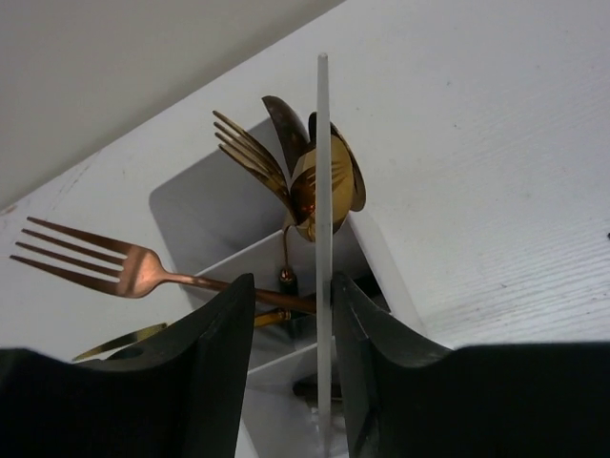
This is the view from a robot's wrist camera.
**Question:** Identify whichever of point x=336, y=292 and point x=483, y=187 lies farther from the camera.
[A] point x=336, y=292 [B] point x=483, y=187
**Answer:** B

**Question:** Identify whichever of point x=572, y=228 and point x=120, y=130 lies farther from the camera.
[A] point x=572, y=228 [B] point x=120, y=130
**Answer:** B

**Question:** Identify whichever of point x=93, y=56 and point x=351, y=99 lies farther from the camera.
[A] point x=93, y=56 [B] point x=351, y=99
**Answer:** A

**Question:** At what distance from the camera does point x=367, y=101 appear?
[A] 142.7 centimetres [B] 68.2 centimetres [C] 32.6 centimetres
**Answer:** C

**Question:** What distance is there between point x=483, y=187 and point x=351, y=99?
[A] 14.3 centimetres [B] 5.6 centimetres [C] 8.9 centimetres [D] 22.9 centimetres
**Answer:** A

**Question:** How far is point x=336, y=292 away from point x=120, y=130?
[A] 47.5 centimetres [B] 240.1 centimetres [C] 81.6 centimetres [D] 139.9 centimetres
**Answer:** A

